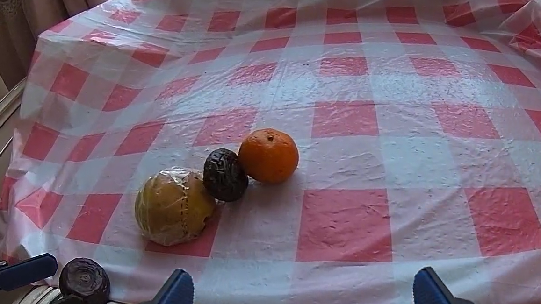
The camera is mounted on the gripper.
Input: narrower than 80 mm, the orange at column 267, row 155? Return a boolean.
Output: True
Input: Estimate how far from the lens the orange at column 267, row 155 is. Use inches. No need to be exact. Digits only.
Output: 7
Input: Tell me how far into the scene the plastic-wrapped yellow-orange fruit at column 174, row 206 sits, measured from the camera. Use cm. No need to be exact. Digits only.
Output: 18
